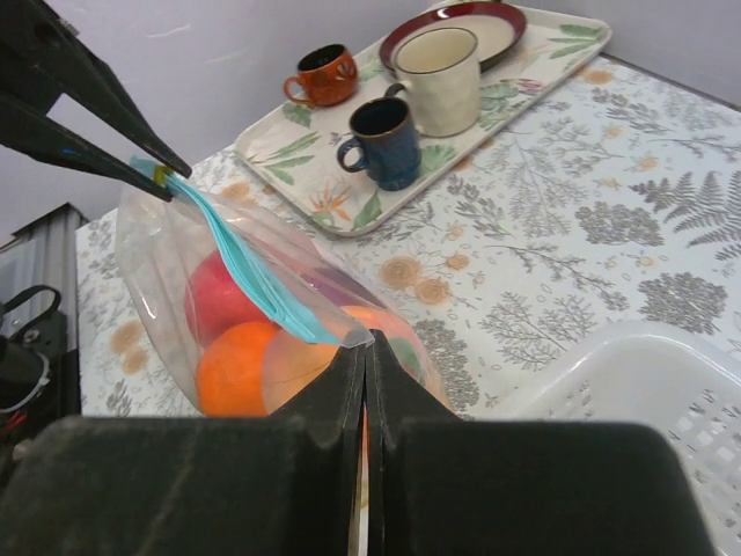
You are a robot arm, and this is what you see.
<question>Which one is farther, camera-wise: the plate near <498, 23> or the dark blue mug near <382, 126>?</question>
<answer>plate</answer>
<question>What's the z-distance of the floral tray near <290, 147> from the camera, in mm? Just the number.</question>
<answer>612</answer>
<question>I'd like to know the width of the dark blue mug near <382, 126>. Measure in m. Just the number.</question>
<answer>0.077</answer>
